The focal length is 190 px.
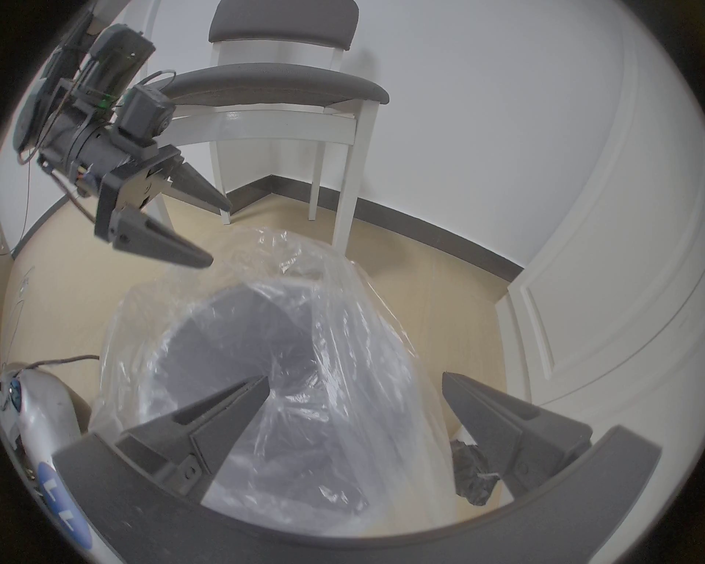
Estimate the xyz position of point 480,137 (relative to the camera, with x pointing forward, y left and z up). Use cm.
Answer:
(44.0, -40.5, 46.5)

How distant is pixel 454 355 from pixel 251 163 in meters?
0.961

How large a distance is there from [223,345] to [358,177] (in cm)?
30.1

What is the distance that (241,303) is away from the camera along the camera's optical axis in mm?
178

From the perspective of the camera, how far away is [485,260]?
71.0 cm

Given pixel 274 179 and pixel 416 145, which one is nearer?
pixel 416 145

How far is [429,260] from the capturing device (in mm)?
691

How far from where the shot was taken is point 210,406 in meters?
0.052

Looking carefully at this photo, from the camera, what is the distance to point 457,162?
1.717 feet

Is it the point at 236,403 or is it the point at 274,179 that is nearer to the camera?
the point at 236,403

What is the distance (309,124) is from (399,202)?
55.5 centimetres

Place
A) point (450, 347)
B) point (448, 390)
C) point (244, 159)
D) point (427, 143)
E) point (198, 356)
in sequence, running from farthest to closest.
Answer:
point (244, 159) > point (427, 143) > point (450, 347) > point (198, 356) > point (448, 390)

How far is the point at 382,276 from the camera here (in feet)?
1.901

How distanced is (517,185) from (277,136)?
73.9cm

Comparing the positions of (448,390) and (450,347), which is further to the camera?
(450,347)

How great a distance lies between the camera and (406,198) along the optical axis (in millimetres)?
670

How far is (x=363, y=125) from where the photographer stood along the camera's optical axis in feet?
0.728

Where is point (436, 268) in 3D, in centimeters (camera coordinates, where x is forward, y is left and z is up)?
(66.2, -30.4, 5.3)

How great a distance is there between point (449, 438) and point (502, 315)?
1.440ft

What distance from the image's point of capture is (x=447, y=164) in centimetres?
53.9

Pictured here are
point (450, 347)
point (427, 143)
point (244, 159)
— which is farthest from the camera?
point (244, 159)

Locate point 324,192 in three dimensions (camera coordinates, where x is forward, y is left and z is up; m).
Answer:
(0.753, 0.120, 0.383)

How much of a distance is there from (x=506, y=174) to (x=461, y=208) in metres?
0.203
